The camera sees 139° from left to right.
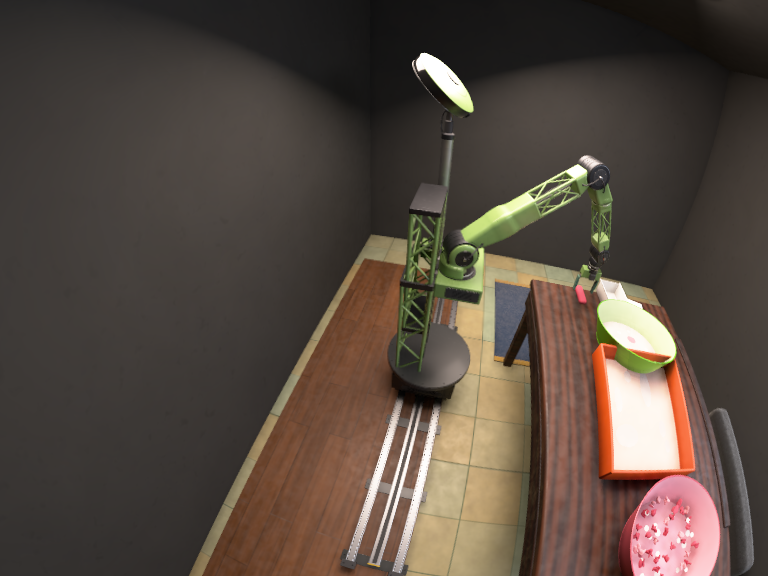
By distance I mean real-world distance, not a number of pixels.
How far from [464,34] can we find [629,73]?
141.4 cm

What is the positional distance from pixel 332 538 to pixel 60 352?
139.8 cm

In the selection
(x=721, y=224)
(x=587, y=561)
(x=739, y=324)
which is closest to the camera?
(x=587, y=561)

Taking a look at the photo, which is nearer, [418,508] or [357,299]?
[418,508]

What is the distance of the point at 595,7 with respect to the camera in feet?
4.425

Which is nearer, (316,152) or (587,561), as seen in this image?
(587,561)

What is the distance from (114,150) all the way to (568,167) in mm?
2989

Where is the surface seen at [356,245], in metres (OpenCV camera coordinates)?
(-0.254, -0.393, 2.897)

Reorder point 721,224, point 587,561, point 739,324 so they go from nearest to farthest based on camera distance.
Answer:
point 587,561 → point 739,324 → point 721,224

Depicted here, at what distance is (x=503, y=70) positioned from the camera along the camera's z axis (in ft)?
6.472

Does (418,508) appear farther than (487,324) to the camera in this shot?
No

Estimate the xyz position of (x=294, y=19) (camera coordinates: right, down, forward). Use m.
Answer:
(-0.442, -1.326, 1.120)

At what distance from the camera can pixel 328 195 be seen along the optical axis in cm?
206.8

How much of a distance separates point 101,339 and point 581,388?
67.48 inches

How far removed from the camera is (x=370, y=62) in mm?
2201

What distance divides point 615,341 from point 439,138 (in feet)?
7.041

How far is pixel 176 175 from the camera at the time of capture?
83.1 cm

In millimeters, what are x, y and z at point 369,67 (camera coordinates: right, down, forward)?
(-122, -1862, 2219)

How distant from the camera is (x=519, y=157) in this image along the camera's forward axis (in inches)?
94.46

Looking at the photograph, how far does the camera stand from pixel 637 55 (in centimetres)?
145.6

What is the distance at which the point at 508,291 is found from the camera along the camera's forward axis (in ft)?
8.602

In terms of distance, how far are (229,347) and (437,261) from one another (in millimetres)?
1035

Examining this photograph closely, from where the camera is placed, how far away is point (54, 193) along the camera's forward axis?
430 mm
